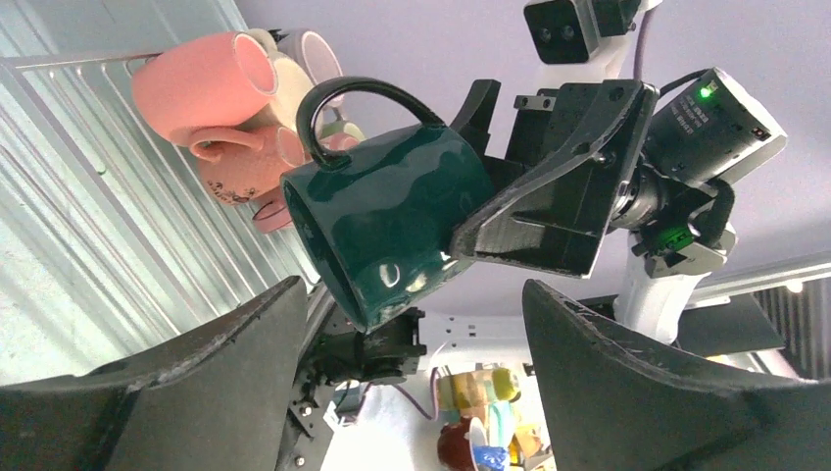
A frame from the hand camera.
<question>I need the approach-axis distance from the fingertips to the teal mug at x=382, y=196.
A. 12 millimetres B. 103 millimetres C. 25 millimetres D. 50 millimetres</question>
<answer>D.</answer>
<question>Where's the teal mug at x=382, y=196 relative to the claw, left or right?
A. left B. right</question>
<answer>A.</answer>
